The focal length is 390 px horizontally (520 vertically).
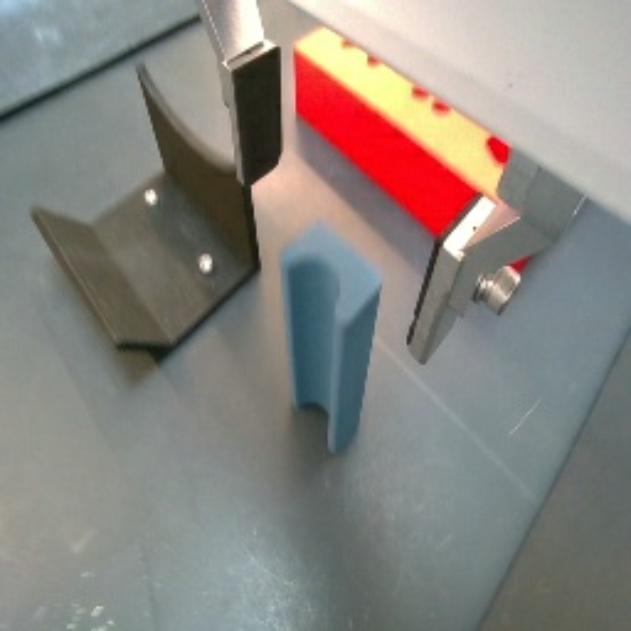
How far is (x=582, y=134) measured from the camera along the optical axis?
2.30 inches

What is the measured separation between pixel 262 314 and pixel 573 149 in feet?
0.728

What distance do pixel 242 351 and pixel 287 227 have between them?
0.090 m

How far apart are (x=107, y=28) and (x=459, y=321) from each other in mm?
425

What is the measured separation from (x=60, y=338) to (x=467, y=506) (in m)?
0.270

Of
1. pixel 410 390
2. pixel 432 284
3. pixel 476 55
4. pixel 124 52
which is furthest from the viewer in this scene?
pixel 124 52

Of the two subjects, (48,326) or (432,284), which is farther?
(48,326)

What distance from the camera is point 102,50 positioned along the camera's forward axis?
0.410m

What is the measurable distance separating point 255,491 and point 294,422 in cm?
3.8

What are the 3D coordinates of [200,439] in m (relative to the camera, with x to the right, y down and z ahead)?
(-0.064, 0.054, 0.229)

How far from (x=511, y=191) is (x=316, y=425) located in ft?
0.539

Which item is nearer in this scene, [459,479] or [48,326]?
[459,479]

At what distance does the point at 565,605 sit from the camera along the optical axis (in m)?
0.164

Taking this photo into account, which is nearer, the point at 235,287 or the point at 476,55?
the point at 476,55

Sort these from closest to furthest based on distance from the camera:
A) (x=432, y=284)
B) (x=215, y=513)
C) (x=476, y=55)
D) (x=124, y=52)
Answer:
(x=476, y=55) → (x=432, y=284) → (x=215, y=513) → (x=124, y=52)

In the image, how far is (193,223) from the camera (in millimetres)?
299

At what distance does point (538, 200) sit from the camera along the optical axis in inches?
3.34

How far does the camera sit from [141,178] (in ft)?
1.096

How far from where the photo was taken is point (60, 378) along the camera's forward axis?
9.74 inches

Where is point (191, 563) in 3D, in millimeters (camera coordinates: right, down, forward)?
(-61, 95, 199)

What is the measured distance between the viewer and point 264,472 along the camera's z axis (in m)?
0.220

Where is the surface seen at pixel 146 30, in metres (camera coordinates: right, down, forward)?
(-0.182, -0.243, 0.431)

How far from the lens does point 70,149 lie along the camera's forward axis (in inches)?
13.95
